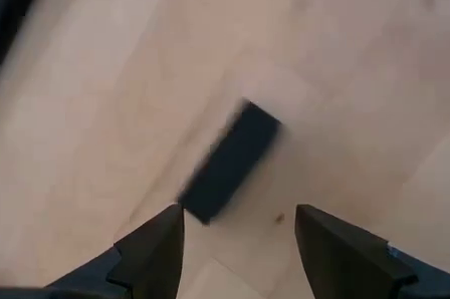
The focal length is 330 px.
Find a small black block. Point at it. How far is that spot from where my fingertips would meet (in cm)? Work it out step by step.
Where the fingertips would meet: at (242, 224), depth ≈ 11.0 cm
Small black block: at (230, 163), depth ≈ 14.5 cm
Forward = object depth - fingertip depth = 14.5 - 11.0 = 3.5 cm
Right of the fingertips ≈ -0.2 cm
Down from the fingertips ≈ -2.1 cm
Straight-line distance = √(forward² + right² + down²) = √(3.5² + (-0.2)² + (-2.1)²) = 4.1 cm
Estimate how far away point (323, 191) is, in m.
0.149
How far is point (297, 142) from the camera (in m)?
0.152
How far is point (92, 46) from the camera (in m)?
0.178
